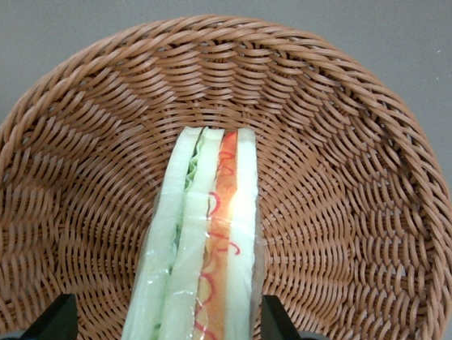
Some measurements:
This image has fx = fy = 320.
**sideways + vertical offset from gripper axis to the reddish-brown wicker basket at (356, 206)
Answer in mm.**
right: 126 millimeters / up: 37 millimeters

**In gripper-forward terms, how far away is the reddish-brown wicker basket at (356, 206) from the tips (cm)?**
6.4 centimeters

